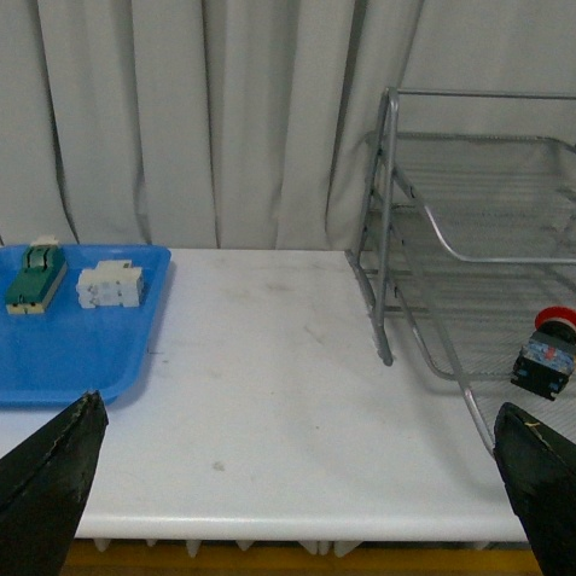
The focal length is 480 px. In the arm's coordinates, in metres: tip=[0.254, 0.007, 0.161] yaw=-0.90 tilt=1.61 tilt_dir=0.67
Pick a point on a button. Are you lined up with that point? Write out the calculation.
Button: at (550, 355)
Spot straight below the gripper: below the image
Gap right in the image ≈ 0.218 m
Gap up in the image ≈ 0.212 m
Image right, in the arm's axes = (cos(yaw), sin(yaw)) = (cos(-0.90), sin(-0.90)) = (0.622, -0.783)
Image up, in the arm's axes = (-sin(yaw), cos(yaw)) = (0.783, 0.622)
Move = gap right × image right + gap up × image up = 0.218 × (0.622, -0.783) + 0.212 × (0.783, 0.622) = (0.302, -0.039) m
New position = tip + move = (0.254, 0.007) + (0.302, -0.039) = (0.556, -0.032) m
Distance to move = √(0.302² + (-0.039)²) = 0.305 m
Lined up (within 0.02 m)? 0.305 ≥ 0.02, so no
